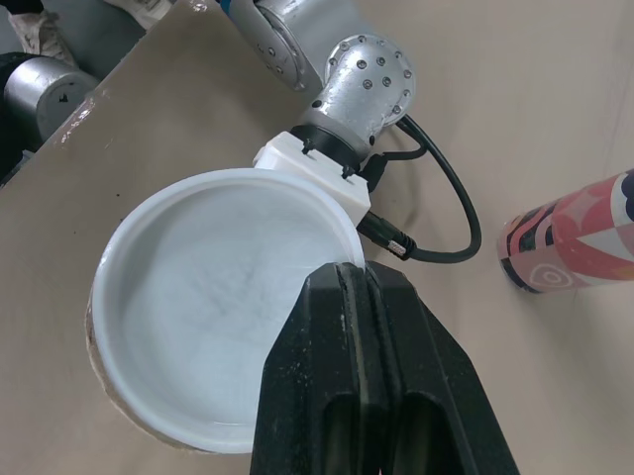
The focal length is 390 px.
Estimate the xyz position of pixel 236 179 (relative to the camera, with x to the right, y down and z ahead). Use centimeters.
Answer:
(-2.1, -1.5, 9.6)

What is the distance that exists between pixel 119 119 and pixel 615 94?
459 mm

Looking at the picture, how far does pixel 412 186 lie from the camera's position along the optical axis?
290mm

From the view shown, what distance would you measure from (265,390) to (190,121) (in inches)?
9.09

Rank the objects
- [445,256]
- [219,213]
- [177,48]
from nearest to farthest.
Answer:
[219,213] < [445,256] < [177,48]

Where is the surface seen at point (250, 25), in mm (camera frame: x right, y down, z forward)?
(-41, -126, 223)

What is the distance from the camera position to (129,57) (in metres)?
0.252

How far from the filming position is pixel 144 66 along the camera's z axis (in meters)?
0.253

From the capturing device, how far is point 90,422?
0.196 meters

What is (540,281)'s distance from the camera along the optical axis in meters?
0.277

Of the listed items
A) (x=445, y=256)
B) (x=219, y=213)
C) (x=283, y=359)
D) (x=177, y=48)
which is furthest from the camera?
(x=177, y=48)

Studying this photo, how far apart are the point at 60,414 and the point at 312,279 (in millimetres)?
184

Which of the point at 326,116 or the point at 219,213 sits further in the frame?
the point at 326,116

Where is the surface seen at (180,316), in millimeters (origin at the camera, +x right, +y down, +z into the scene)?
(-36, 19, 99)

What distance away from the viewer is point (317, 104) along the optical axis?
0.674ft

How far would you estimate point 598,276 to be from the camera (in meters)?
0.238

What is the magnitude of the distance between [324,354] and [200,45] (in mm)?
273

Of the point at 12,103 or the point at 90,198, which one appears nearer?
the point at 90,198

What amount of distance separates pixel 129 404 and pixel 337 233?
63 mm

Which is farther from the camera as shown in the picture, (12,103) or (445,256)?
(12,103)

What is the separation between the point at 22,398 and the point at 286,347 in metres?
0.199

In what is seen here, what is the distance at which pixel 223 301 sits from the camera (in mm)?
104

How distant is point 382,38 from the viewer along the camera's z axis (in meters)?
0.217
